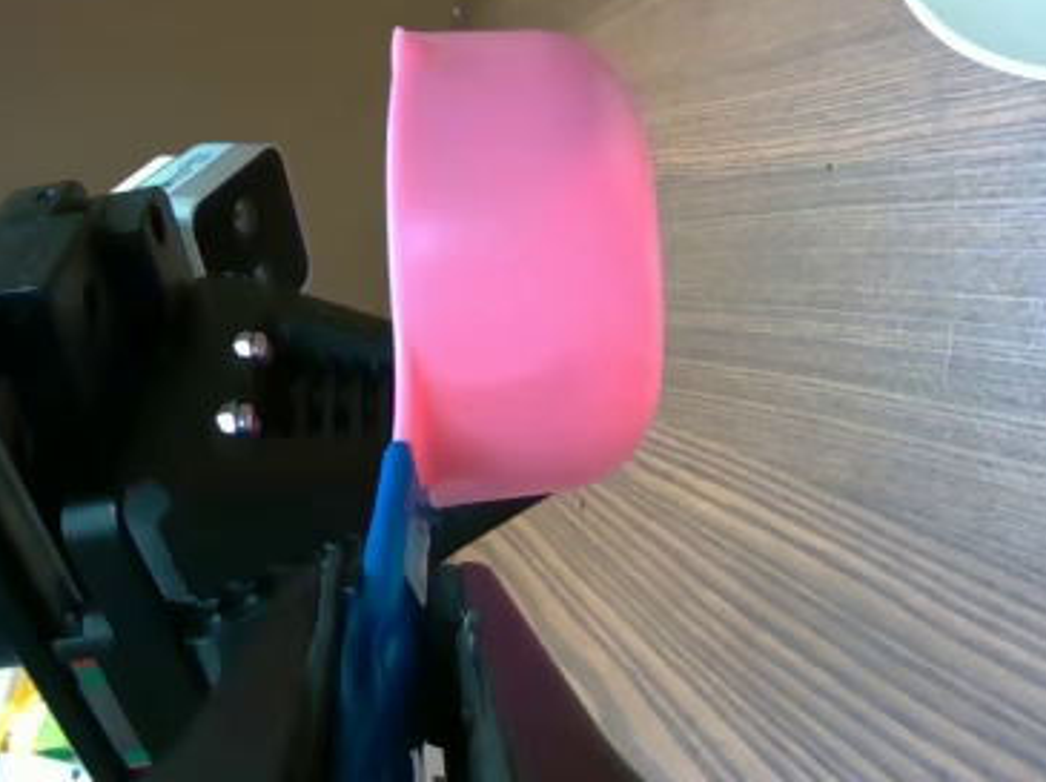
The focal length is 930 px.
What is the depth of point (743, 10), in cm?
44.6
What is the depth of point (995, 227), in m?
0.28
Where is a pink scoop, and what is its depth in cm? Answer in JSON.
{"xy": [528, 299], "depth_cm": 11.0}
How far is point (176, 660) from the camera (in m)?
0.14
